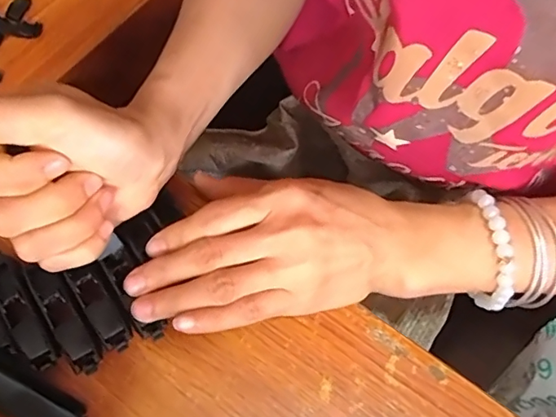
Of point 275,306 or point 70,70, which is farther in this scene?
point 70,70

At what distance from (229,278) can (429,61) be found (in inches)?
4.95

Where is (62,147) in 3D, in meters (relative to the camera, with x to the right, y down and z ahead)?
(-0.093, -0.026, 0.204)

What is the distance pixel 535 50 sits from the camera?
0.650 ft

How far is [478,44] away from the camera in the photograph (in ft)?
0.669

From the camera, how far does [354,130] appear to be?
0.971ft

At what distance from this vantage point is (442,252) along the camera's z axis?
10.77 inches

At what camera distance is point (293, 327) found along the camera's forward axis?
0.868ft

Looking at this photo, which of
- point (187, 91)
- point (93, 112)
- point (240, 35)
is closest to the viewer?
point (93, 112)

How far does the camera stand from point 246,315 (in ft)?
0.782

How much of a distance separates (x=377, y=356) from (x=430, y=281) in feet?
0.161

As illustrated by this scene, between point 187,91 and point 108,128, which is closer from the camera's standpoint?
point 108,128

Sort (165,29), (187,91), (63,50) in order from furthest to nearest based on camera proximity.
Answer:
(165,29)
(63,50)
(187,91)

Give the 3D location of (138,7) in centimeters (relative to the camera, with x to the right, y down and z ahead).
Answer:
(-10.3, -14.5, 36.5)

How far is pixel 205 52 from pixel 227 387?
0.611 feet

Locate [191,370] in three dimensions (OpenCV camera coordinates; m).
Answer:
(-0.045, 0.085, 0.248)

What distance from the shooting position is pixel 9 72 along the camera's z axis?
0.327 metres

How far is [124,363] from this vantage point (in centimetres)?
24.2

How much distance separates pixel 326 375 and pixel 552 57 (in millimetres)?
166

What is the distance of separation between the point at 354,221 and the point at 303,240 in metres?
0.031

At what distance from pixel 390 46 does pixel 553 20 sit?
0.058 m

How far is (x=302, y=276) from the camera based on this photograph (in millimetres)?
244

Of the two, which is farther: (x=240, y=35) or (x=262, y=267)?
(x=240, y=35)
